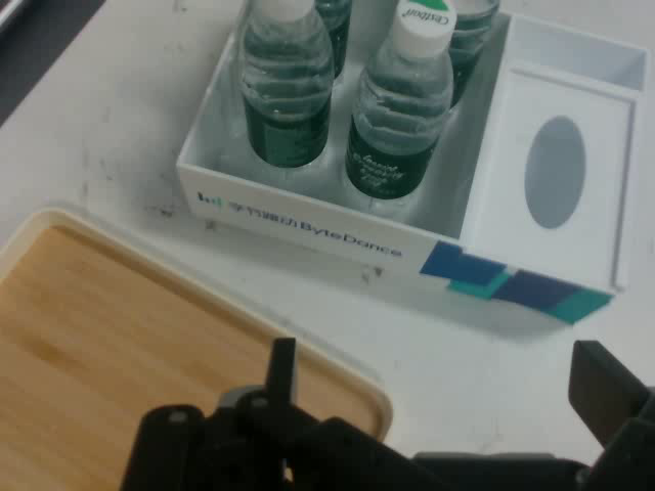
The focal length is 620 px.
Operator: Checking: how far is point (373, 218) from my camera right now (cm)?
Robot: 39.5
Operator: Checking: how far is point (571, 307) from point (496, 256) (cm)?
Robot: 7.7
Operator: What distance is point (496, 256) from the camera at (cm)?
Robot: 39.3
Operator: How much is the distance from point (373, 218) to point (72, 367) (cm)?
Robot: 22.5
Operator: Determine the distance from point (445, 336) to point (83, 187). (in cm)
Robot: 29.2
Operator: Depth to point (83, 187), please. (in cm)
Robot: 47.2
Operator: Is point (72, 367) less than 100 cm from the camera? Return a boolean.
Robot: true
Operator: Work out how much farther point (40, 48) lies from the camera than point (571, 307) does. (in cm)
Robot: 15.7
